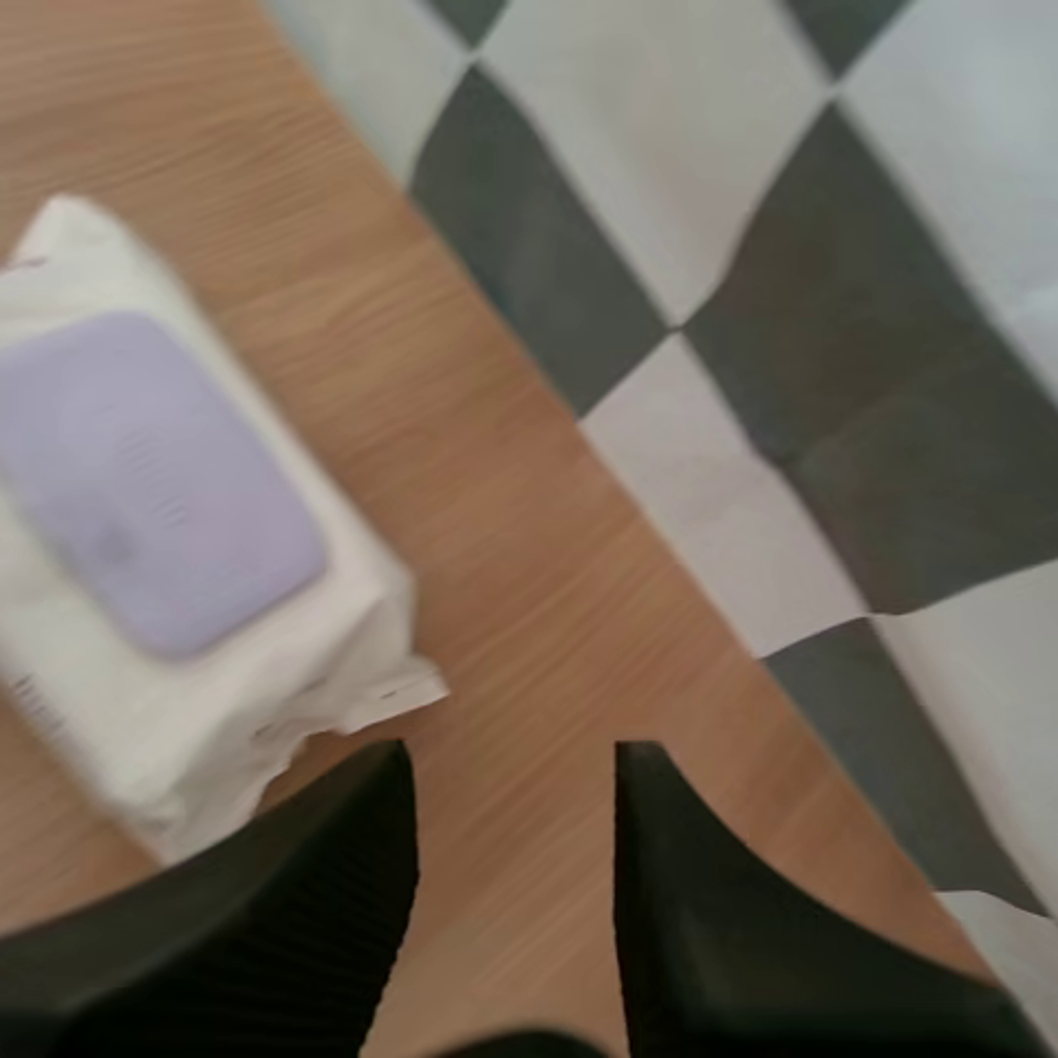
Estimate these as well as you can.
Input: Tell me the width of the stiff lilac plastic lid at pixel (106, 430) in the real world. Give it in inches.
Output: 3 inches
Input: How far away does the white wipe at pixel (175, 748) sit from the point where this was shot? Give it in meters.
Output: 0.25 meters
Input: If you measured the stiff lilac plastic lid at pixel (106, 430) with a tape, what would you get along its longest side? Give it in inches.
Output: 4 inches
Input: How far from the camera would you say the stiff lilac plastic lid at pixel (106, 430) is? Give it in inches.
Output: 10 inches
